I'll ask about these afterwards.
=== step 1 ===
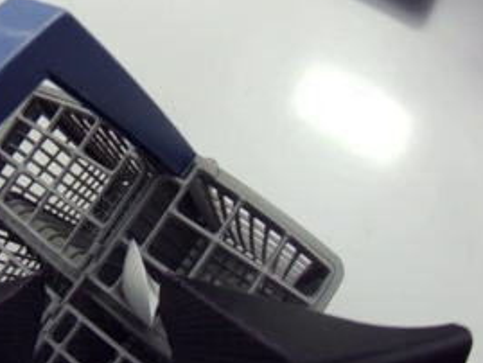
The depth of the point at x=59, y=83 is 0.067 meters.
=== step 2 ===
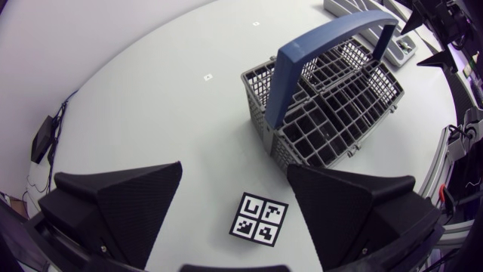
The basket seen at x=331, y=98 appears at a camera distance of 0.177 meters.
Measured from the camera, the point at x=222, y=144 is 0.300 meters away.
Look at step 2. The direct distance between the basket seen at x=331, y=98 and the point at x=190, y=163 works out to 0.247 meters.
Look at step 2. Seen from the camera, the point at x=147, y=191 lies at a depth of 0.064 meters.
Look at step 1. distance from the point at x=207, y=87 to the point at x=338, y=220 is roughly 0.130 meters
